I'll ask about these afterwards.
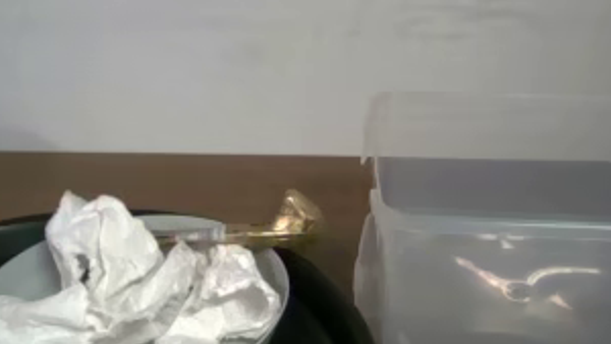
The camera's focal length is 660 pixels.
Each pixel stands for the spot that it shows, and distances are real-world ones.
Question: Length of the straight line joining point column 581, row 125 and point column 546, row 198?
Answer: 55 millimeters

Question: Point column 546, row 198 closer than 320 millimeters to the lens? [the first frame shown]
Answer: No

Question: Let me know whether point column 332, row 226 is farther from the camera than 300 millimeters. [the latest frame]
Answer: Yes

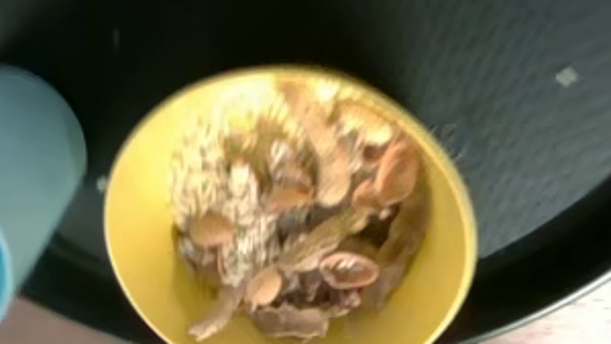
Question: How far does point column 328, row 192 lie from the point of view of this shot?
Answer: 230 millimeters

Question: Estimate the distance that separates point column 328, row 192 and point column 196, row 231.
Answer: 51 millimeters

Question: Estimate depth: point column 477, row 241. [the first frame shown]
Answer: 292 millimeters

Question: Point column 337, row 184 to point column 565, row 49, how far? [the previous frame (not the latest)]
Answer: 225 millimeters

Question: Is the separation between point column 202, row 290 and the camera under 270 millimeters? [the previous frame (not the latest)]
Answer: No

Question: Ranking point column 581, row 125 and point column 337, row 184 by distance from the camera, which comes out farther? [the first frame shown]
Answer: Point column 337, row 184

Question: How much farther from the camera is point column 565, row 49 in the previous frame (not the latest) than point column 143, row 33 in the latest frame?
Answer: 341 millimeters

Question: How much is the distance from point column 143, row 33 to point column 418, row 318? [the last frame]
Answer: 138 millimeters

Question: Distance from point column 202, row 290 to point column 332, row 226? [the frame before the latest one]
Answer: 140 millimeters

